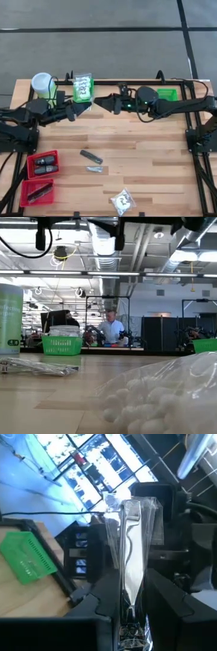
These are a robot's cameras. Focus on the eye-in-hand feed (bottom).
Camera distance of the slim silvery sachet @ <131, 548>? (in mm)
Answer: around 104 mm
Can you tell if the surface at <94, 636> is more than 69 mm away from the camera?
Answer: no
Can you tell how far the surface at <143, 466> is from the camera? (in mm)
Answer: around 4421 mm
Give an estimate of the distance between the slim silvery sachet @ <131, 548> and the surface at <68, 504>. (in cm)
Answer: around 469.2 cm
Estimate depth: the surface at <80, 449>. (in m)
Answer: around 4.559 m
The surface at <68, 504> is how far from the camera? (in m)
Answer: around 4.614 m
